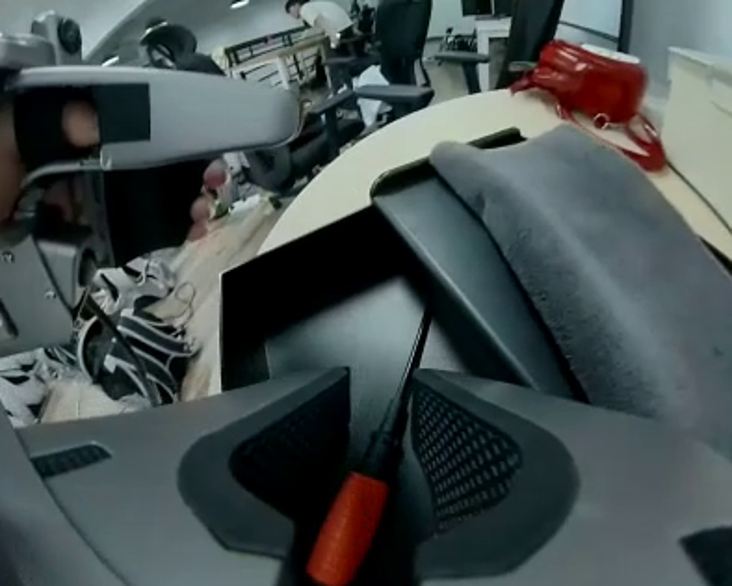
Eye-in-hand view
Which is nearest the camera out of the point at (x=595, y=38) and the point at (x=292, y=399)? The point at (x=292, y=399).
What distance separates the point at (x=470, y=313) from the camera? 12.3 centimeters.
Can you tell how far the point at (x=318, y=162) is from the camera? 114.3 centimeters.
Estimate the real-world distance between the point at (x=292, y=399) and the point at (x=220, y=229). 174.2 centimeters.
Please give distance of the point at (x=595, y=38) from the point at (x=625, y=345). 129.5 centimeters.
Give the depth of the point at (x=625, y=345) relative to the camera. 7.9 centimeters.
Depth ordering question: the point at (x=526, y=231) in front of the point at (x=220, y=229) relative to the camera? Yes.
